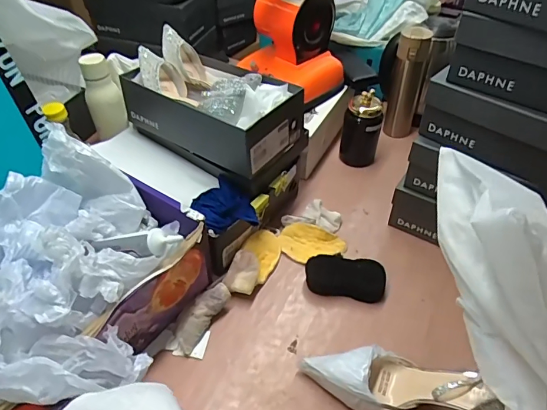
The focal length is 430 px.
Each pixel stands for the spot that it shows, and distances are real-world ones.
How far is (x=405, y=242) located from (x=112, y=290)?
0.512 m

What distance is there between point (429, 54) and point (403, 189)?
1.108 feet

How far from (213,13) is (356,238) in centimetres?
82.3

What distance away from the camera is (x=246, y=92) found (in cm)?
67.3

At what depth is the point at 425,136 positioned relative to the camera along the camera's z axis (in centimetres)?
67.9

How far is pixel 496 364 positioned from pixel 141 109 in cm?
64.8

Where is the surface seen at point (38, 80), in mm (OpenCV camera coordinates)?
(-526, -278, 969)

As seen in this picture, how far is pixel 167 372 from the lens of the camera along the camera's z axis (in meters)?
0.605

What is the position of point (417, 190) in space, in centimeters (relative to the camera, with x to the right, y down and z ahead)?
(24.3, -2.4, 72.9)

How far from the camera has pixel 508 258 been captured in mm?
268

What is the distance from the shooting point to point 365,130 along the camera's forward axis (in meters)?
0.867

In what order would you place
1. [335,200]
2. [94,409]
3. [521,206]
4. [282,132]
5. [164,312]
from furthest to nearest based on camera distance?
[335,200], [282,132], [164,312], [94,409], [521,206]

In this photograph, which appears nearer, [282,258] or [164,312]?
[164,312]

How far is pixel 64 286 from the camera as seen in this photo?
0.520 metres

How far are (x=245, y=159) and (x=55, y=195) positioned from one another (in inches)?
10.65

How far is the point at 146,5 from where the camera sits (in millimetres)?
1051

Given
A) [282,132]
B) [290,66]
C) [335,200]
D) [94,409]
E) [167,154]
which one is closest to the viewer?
[94,409]

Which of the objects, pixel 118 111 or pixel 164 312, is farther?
pixel 118 111

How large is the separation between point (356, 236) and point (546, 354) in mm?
510

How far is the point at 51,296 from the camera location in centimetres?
46.0

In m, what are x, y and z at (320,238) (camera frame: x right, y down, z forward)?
(0.083, 0.059, 0.761)

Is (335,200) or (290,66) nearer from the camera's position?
(290,66)

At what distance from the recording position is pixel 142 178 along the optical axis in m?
0.786
